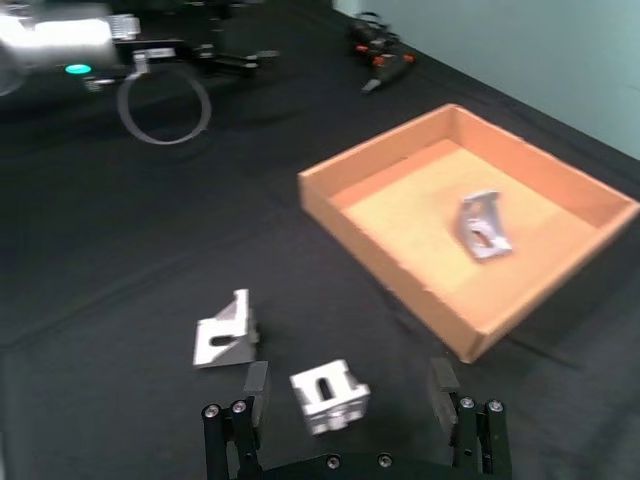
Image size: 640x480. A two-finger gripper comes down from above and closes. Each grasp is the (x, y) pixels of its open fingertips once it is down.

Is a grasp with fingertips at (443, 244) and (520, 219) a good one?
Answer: Yes

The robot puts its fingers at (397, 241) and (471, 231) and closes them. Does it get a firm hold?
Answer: No

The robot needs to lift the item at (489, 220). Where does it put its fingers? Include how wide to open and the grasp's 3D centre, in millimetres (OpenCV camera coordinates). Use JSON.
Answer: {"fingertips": [[441, 231], [512, 221]], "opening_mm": 65, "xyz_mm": [136, -13, 337]}

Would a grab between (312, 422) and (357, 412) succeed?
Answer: No

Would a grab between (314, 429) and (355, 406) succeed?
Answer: No

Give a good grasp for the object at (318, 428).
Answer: [[328, 395], [342, 441]]

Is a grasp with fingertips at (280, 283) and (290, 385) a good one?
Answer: No

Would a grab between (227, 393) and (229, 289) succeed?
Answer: Yes

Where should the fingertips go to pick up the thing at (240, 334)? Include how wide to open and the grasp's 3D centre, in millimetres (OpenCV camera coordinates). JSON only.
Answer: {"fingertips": [[194, 335], [286, 334]], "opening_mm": 65, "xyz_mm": [-55, 66, 276]}

